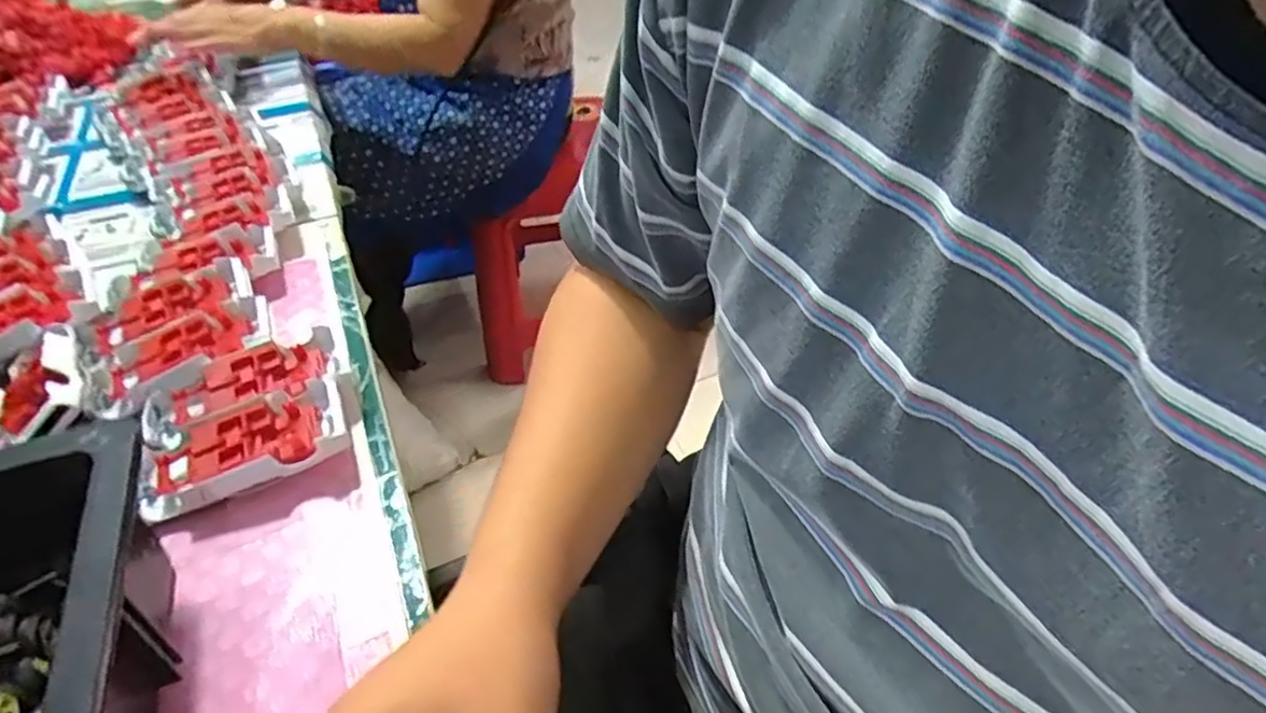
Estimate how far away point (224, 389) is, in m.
0.441
